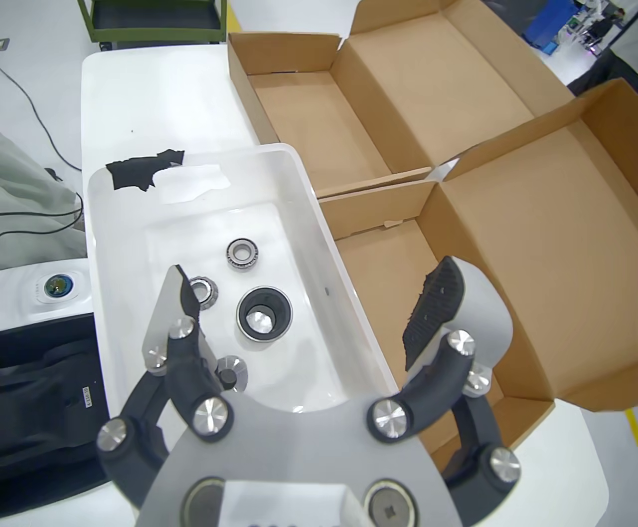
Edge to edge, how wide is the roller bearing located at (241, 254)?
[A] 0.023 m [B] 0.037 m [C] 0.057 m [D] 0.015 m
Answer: B
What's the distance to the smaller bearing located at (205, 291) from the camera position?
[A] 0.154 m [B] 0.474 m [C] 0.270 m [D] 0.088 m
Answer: C
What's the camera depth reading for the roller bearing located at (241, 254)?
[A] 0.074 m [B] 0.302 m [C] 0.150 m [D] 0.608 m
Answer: B
